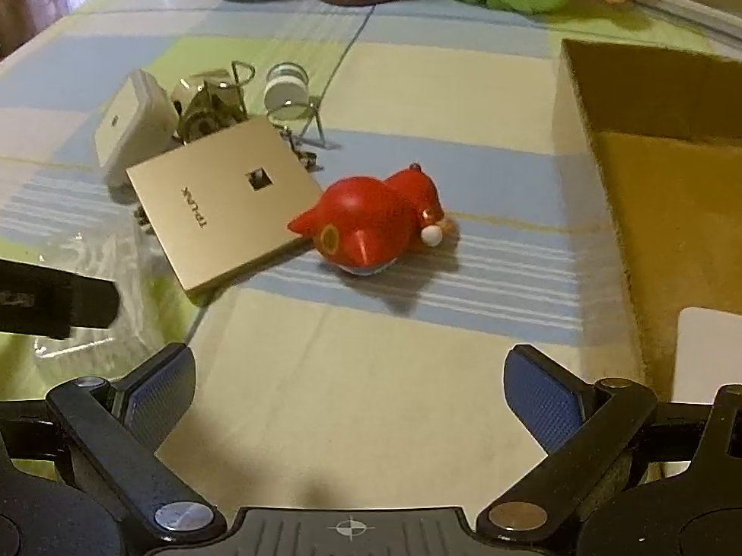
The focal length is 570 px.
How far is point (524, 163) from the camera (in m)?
0.330
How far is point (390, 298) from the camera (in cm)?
25.8
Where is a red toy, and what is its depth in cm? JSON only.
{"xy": [361, 223], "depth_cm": 24.3}
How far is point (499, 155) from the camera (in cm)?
34.0
